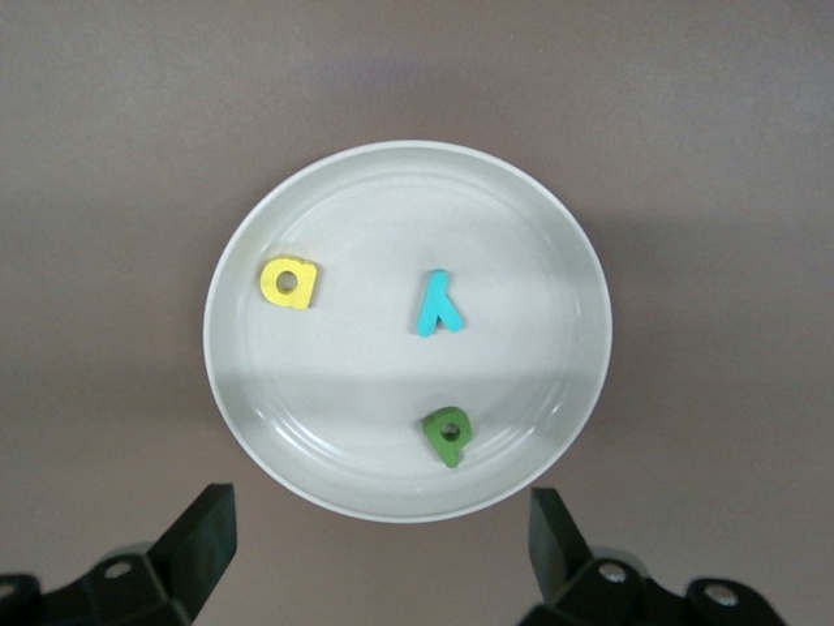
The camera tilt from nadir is 17 degrees.
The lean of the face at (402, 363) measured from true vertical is 89 degrees.
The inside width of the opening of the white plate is 7.5 inches.
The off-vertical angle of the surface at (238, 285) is 44 degrees.
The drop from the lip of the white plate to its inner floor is 0.9 inches.
